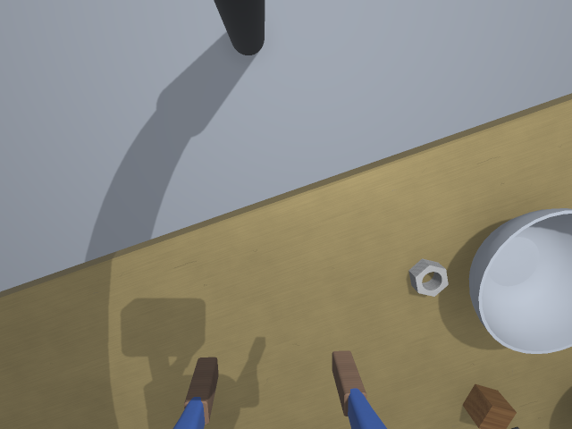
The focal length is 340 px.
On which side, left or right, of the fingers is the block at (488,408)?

right

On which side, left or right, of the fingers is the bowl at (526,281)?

right

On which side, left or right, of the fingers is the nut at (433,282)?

right

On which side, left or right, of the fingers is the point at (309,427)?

right

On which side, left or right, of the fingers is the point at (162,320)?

left

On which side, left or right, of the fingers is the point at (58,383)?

left

